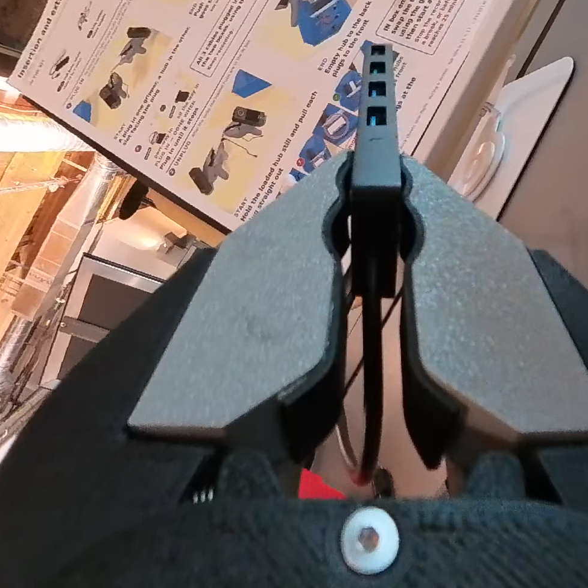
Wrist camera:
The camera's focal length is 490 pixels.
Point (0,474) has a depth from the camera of 0.071 metres.
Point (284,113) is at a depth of 0.372 metres.
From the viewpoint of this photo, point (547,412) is 0.065 metres away.
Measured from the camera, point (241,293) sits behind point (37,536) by 0.024 metres.
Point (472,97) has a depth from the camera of 0.301 metres.
